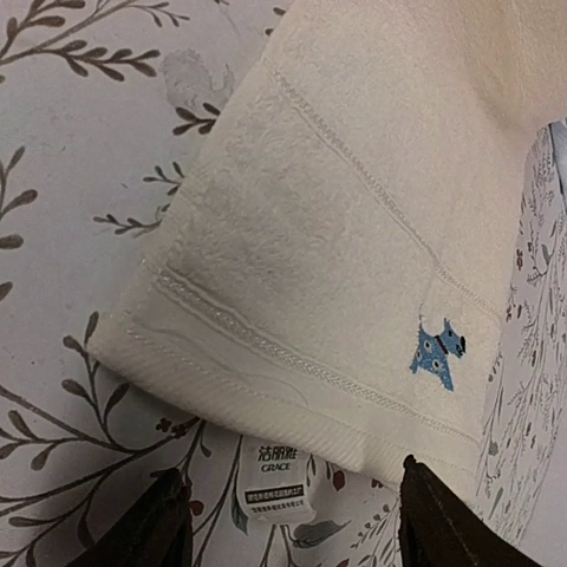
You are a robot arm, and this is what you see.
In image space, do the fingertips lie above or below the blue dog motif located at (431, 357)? below
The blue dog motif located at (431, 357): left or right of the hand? right
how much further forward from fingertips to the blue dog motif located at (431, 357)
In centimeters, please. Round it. about 8 cm
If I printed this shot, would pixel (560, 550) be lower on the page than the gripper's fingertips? yes
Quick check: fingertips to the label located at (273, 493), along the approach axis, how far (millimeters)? about 15 mm
